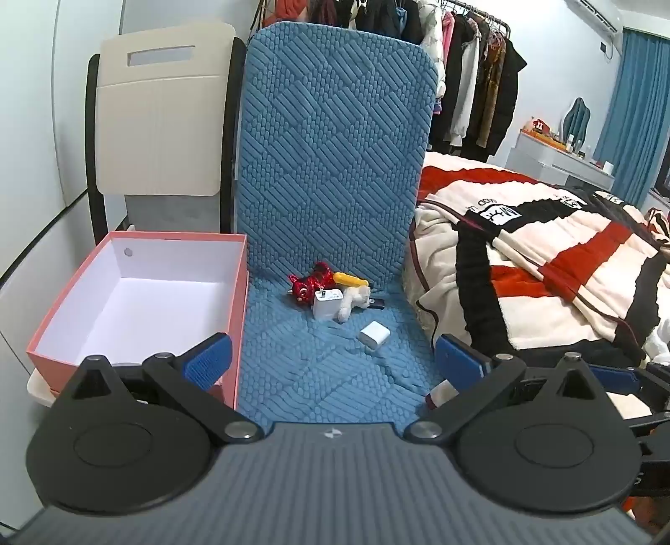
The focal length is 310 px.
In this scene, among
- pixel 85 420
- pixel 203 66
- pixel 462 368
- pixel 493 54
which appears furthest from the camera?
pixel 493 54

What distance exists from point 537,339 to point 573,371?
373 mm

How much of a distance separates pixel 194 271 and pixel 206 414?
1.963ft

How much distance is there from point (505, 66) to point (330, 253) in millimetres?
1631

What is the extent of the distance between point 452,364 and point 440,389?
0.370 meters

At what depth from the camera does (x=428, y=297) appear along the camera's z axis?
556mm

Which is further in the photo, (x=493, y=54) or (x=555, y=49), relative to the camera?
(x=555, y=49)

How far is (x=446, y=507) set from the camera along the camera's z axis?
0.038m

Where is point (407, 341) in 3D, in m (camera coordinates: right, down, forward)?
(0.140, 0.149, 0.576)

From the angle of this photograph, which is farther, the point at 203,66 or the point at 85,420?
the point at 203,66

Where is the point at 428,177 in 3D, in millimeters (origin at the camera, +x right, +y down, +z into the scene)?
(239, -217, 752)

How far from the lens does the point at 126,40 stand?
398 mm

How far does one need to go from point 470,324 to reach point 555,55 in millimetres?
2608

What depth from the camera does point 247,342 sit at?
519mm

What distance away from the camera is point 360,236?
25.71 inches

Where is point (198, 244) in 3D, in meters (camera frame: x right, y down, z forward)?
(-0.263, -0.036, 0.572)

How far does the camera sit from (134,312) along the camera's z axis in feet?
1.700

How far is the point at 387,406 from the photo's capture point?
17.51 inches

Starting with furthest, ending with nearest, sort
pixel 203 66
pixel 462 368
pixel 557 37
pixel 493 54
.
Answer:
pixel 557 37 > pixel 493 54 > pixel 203 66 > pixel 462 368

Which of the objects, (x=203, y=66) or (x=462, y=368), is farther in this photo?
(x=203, y=66)

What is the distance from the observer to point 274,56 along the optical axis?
0.457 m

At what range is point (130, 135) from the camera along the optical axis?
0.493m

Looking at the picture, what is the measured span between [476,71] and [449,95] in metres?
0.226
